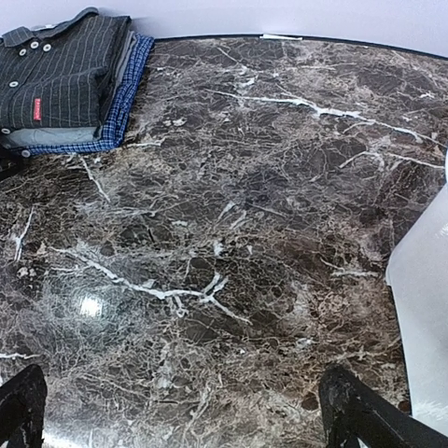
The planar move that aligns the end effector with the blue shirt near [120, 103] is 0.078 m to the left and 0.063 m up.
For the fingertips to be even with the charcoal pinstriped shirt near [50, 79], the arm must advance 0.305 m.
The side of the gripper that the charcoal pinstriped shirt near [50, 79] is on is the left.
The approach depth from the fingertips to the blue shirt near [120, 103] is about 0.338 m.
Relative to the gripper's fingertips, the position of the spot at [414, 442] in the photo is lower.
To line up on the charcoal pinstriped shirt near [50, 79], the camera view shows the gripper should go up.
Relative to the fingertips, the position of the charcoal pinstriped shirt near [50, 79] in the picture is higher.
